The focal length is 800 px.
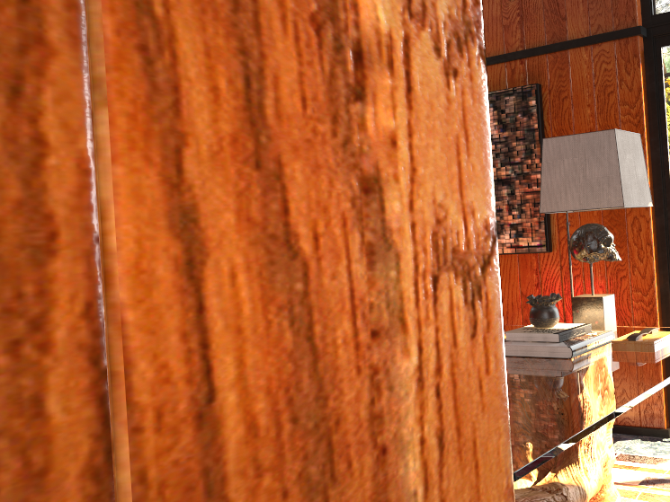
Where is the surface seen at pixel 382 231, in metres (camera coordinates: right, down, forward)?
(0.01, -0.01, 0.21)

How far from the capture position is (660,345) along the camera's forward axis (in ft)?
8.05

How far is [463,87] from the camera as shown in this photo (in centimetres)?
25

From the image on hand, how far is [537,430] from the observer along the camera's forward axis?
1593 mm

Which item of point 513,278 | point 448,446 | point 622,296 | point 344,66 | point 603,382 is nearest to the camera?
point 344,66

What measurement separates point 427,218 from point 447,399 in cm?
5

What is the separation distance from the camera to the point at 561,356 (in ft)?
7.94

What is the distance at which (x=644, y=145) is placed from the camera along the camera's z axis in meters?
3.74

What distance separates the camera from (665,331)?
2.60 m

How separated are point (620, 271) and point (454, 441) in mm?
3860

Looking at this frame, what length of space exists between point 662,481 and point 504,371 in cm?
324

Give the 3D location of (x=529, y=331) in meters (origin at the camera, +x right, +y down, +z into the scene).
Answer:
(0.63, 0.26, 2.57)

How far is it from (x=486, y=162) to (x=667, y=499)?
304 cm

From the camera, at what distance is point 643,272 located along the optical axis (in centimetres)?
377

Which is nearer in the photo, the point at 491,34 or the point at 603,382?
the point at 603,382

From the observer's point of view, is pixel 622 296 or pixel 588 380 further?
pixel 622 296

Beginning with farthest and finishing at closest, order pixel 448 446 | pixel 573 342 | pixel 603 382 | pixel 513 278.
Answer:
pixel 513 278 > pixel 573 342 > pixel 603 382 > pixel 448 446

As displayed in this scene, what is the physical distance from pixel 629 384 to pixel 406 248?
6.28 ft

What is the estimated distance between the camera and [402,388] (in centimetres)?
22

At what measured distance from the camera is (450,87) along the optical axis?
24cm

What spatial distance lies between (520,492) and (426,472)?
2238mm

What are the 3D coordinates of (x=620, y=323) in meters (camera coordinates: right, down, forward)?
(1.40, 0.36, 3.86)

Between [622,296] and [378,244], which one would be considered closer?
[378,244]
